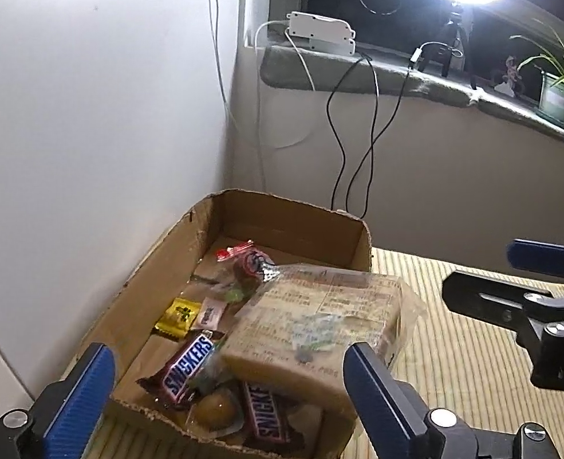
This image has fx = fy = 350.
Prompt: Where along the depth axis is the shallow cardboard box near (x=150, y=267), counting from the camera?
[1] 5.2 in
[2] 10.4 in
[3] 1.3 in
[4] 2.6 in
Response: [2] 10.4 in

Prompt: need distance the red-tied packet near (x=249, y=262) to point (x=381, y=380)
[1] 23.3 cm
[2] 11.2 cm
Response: [1] 23.3 cm

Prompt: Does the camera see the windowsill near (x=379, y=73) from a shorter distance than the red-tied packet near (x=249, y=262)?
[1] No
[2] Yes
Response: [1] No

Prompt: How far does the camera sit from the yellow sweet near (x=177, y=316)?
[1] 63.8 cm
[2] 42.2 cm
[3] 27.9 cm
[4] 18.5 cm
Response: [3] 27.9 cm

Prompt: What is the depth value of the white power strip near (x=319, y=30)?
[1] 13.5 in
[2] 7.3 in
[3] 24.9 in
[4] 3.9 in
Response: [3] 24.9 in

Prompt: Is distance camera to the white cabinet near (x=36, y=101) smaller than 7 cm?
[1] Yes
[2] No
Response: [2] No

